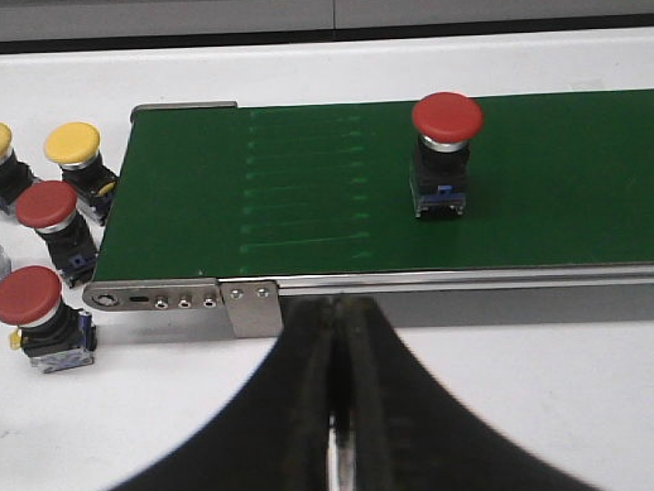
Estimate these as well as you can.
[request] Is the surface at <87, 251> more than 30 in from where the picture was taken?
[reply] nope
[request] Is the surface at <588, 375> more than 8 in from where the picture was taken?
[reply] yep
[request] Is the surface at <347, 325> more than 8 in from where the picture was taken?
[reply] nope
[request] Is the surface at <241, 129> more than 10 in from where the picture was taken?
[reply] yep
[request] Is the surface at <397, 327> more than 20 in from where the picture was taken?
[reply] nope
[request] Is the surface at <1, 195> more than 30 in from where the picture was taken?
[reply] nope
